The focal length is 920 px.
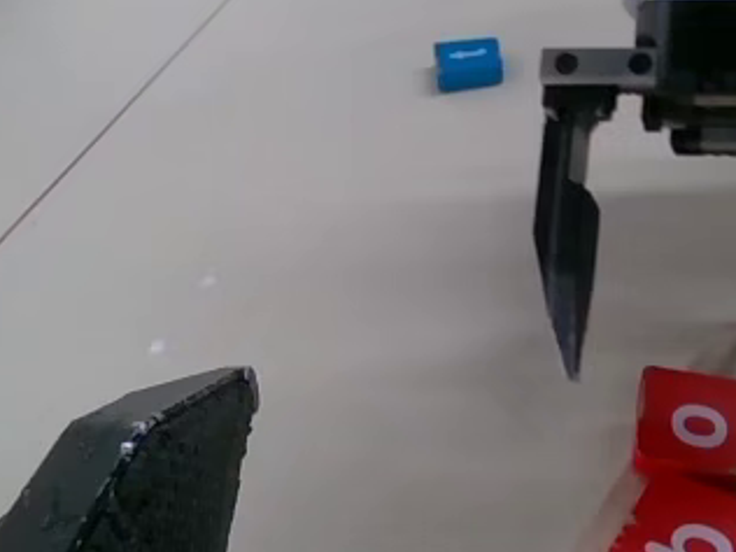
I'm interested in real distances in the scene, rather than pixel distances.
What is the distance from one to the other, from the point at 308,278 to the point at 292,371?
0.05 m

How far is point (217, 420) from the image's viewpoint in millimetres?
93

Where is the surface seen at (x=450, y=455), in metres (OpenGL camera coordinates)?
(0.022, -0.048, -0.241)

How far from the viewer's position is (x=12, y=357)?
309 mm

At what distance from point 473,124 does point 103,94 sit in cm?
19.0

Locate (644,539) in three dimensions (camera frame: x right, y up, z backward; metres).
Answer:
(0.063, -0.061, -0.203)

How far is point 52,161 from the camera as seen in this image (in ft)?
1.36

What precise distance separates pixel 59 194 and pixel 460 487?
23.4cm

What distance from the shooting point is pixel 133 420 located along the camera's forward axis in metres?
0.08

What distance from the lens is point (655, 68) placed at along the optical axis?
21.2 cm

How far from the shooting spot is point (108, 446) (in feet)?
0.25

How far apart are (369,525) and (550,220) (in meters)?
0.09

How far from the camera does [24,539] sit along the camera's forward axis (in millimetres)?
67

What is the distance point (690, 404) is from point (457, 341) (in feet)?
0.24

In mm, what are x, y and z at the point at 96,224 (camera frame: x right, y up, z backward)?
(-103, 19, -366)

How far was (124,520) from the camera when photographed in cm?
7.1

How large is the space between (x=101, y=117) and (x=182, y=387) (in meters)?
0.38

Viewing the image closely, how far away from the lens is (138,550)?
0.238 feet
